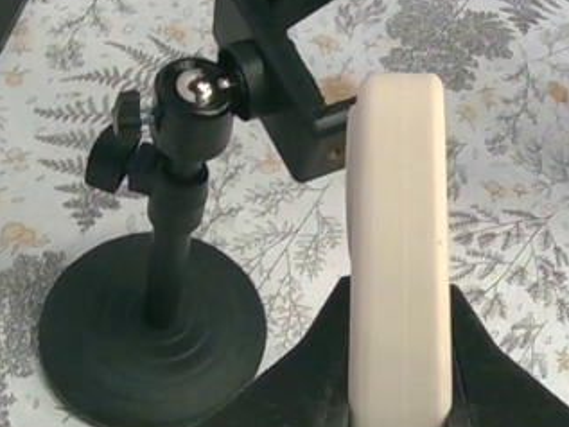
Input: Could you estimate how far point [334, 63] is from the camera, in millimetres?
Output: 565 millimetres, roughly.
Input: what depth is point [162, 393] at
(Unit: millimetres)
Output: Point [162, 393] sits about 395 millimetres away.
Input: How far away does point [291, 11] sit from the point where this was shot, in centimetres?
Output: Maybe 28.0 centimetres.
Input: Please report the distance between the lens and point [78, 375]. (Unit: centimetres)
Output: The camera is 39.4 centimetres from point [78, 375].
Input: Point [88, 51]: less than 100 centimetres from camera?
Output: Yes.
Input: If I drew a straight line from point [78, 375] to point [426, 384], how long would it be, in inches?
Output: Roughly 13.1 inches in a straight line.
